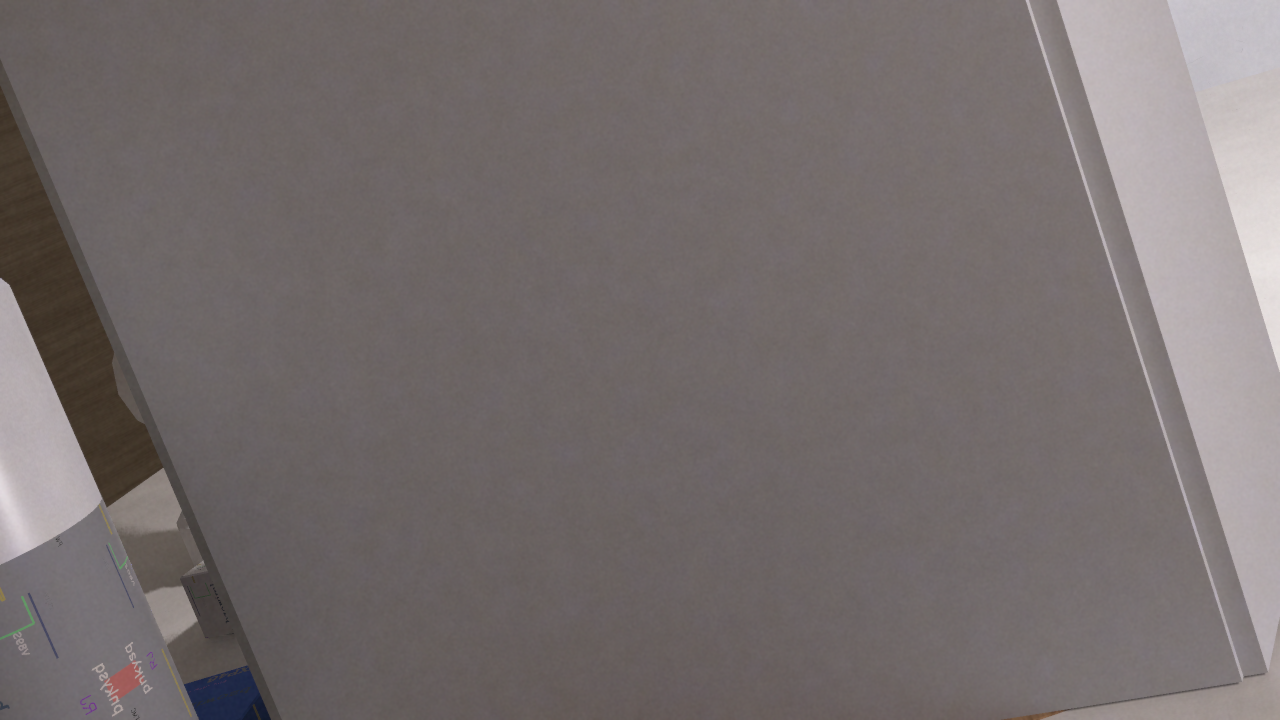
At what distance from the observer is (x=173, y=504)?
146.0 cm

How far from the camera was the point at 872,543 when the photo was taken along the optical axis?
2.176 ft

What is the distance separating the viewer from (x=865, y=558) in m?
0.67

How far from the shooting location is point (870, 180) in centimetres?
62.4

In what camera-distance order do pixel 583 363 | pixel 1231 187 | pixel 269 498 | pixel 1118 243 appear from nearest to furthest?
1. pixel 1118 243
2. pixel 583 363
3. pixel 269 498
4. pixel 1231 187

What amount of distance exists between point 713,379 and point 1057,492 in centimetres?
11.2

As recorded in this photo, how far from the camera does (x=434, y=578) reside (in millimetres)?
729

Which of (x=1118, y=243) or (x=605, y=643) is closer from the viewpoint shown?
(x=1118, y=243)

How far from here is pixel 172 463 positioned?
759mm

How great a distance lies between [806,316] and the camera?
2.118 ft

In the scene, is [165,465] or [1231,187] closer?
[165,465]

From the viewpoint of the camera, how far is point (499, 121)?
66.1 centimetres

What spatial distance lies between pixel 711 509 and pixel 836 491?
0.143 ft

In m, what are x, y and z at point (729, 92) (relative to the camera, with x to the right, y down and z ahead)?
(0.027, -0.080, 0.630)

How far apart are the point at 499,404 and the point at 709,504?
78mm

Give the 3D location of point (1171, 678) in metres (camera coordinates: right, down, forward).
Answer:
(0.163, 0.097, 0.642)

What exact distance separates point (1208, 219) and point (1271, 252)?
1.280 feet

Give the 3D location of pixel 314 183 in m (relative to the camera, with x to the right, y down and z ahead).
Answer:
(-0.108, -0.058, 0.694)

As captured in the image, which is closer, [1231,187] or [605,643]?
[605,643]

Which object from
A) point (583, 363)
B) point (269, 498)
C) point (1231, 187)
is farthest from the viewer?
point (1231, 187)

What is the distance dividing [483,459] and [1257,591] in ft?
0.83

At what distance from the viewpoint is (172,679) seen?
0.71 metres

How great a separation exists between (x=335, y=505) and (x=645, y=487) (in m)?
0.12
